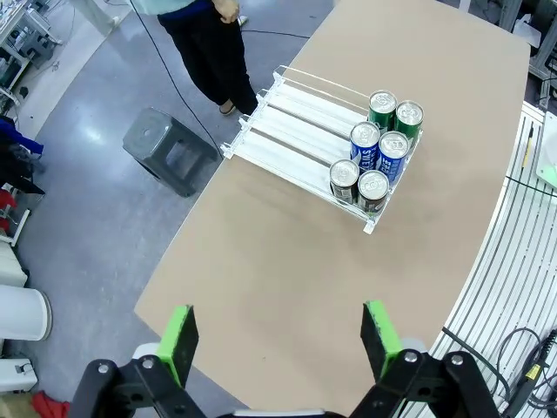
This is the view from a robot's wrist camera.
[request] the small grey stool @ <155, 131>, width
Give it in m. Number only.
[reply] 0.28
[request] Along the viewing direction, how far away is the small grey stool @ <155, 131>, in m? Number only.
[reply] 1.43
